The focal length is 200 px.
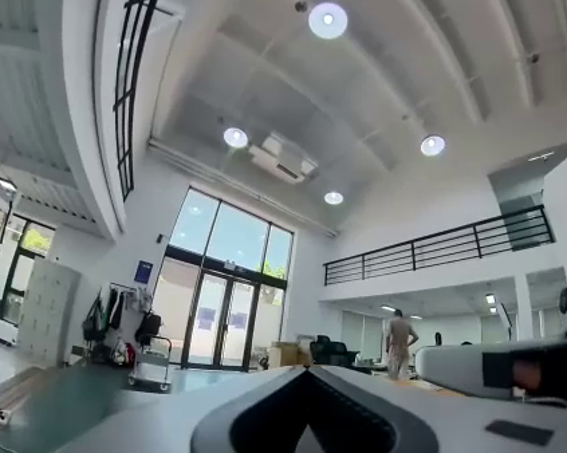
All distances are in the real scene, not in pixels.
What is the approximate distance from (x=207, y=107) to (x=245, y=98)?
3.416 feet

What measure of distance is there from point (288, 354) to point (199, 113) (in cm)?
659.7

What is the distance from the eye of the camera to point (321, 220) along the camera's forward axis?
7.469 m

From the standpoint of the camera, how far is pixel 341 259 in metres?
6.534

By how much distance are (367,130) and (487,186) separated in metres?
3.337

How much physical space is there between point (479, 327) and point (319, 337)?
6924 millimetres

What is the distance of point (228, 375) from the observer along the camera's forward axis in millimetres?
3883

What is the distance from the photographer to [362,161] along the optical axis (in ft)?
19.356

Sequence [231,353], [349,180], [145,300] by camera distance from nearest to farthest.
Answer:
[145,300] → [231,353] → [349,180]

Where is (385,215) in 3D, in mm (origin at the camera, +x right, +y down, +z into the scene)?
(3100, -433, 5817)

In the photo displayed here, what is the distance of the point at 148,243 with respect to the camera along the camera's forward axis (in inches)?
166.92

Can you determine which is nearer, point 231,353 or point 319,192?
point 231,353

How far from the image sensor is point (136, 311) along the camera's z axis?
11.224 ft

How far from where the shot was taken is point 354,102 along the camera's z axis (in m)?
4.541

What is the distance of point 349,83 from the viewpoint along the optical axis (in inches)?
165.50

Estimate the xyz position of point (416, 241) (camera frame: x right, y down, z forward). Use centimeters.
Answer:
(344.0, 29.4, 463.2)

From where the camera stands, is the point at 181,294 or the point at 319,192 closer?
the point at 181,294

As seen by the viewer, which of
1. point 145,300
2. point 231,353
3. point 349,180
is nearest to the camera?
point 145,300

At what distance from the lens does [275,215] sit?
668.7 cm

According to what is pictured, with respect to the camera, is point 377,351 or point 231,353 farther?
point 377,351

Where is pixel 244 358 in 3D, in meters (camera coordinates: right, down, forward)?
(-1.145, 3.521, 4.741)

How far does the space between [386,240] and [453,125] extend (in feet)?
12.360

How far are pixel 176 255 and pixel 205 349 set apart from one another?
2.437 meters
